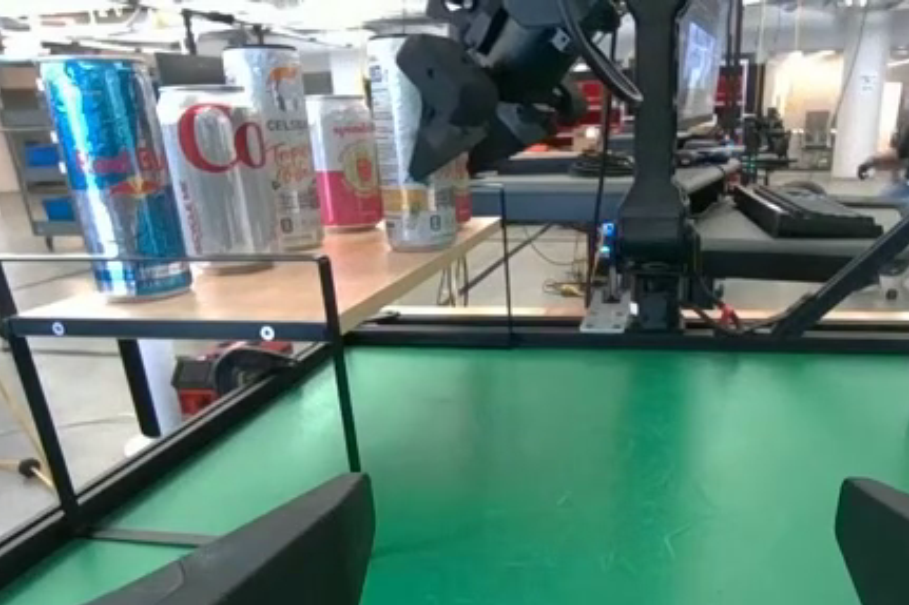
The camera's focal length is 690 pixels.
Q1. If the gripper shifted slightly left, as seen from its camera, would its distance to the Coke can near 209,127 become smaller or larger? Return JSON.
A1. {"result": "smaller"}

Q2. Splitting the photo down the middle, which half would be wrong to throw away if the tall can near 98,87 is needed, right or left? Return JSON.
A2. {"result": "left"}

Q3. From the camera's view, which side of the gripper, left or right, is the same side the tall can near 98,87 is on? Return JSON.
A3. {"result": "left"}

Q4. To hold on to the Coke can near 209,127 for as long as possible while panning, which way should the camera go, left or right? Return JSON.
A4. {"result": "left"}

